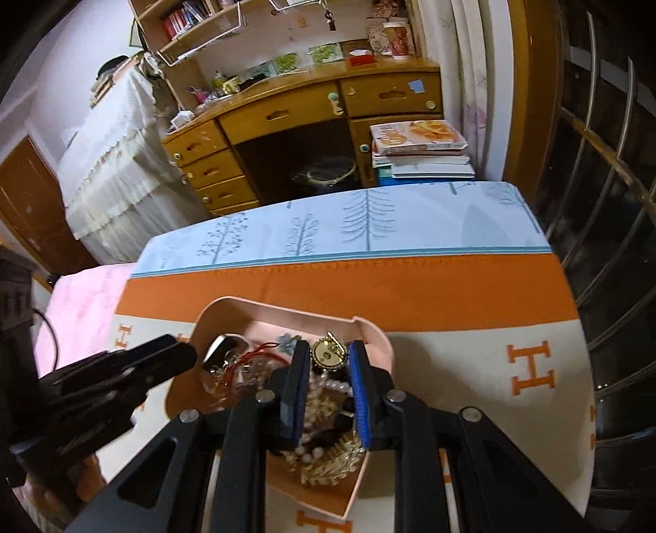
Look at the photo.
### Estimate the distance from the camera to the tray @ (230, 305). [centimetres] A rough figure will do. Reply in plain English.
Estimated at 22 cm.

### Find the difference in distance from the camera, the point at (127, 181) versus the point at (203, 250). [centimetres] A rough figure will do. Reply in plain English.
The point at (127, 181) is 57 cm farther back.

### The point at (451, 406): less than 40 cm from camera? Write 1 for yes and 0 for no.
1

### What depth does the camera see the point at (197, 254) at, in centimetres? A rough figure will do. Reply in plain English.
34 cm from the camera.

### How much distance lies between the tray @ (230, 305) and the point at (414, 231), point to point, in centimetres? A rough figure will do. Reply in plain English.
About 20 cm.

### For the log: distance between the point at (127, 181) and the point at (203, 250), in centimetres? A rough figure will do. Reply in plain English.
Close to 114 cm.

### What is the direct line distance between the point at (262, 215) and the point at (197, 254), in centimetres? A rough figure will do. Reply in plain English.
I'd say 12 cm.

